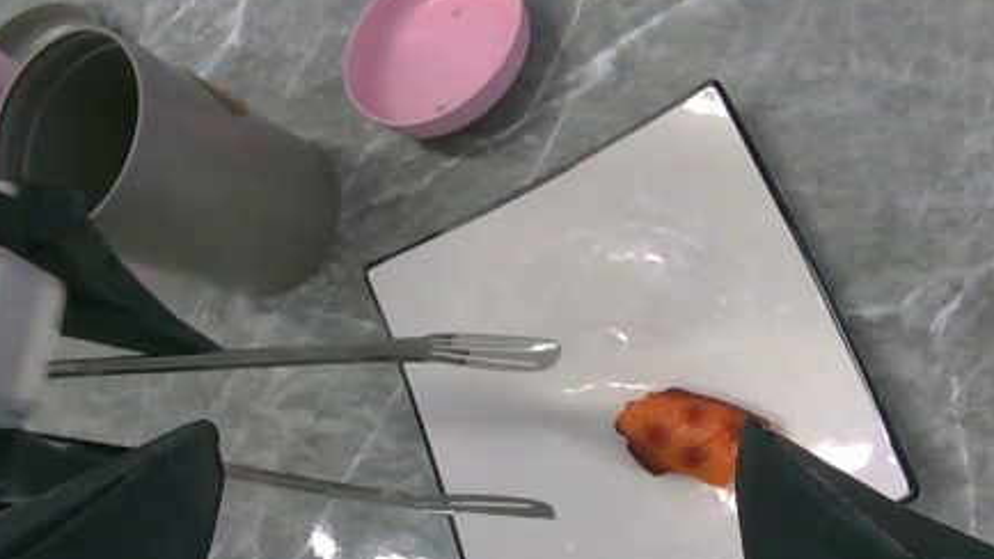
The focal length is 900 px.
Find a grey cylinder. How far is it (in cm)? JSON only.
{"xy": [200, 189], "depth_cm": 44.5}
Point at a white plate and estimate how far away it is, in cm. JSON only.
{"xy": [658, 257], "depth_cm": 44.4}
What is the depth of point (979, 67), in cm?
40.8
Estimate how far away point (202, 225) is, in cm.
45.7
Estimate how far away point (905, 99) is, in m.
0.42
